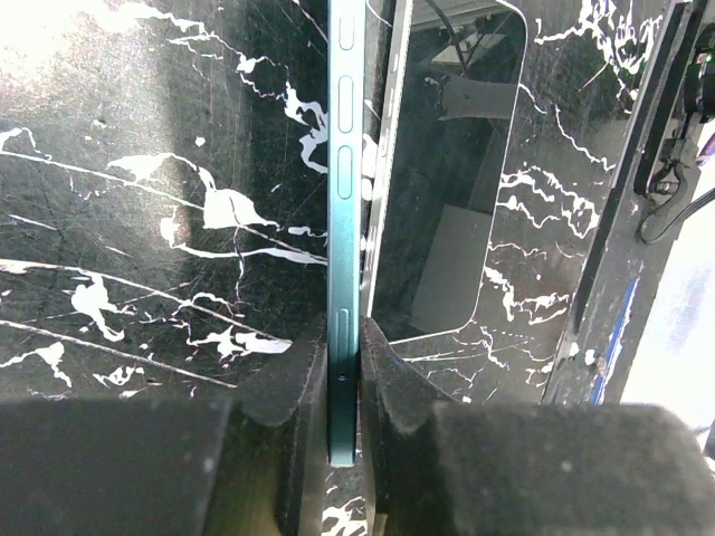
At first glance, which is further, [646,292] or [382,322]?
[646,292]

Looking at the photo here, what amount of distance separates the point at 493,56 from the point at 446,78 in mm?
29

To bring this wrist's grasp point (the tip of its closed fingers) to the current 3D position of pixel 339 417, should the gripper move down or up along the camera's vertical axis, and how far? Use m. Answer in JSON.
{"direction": "down", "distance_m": 0.018}

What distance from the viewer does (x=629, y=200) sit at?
31.9 cm

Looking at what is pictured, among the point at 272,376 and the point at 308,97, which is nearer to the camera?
the point at 272,376

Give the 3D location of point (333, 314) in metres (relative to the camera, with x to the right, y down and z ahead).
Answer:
(-0.004, 0.010, 0.104)

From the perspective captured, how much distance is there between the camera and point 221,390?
15.9cm

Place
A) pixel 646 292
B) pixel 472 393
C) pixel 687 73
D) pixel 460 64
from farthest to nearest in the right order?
pixel 646 292 → pixel 687 73 → pixel 472 393 → pixel 460 64

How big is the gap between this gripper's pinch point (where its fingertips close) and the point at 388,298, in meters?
0.044

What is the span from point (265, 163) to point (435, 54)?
0.271ft

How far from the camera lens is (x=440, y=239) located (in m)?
0.198

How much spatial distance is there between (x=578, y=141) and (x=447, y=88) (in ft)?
0.407

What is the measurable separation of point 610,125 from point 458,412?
304 mm

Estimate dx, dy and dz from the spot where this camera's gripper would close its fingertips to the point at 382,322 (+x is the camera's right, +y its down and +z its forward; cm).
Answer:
(1.6, 0.4, 4.0)

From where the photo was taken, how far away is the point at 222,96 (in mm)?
133

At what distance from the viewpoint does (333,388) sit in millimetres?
108

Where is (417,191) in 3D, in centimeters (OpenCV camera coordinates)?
(2.8, -3.3, 18.3)

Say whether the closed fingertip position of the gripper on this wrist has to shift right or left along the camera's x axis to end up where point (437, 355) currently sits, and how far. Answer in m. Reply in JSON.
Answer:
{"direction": "right", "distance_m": 0.048}

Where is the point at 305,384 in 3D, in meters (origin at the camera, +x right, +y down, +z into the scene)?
(-0.009, 0.022, 0.086)

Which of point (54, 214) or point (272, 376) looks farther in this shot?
point (54, 214)

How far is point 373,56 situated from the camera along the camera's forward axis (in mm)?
160

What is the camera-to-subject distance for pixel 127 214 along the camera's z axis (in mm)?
126

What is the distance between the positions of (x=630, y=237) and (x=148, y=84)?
34.9 cm

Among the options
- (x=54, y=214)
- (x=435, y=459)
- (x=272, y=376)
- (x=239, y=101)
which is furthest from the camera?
(x=239, y=101)

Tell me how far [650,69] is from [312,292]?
28.4 cm

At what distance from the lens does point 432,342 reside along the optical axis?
222 mm

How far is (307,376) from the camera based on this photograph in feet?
0.298
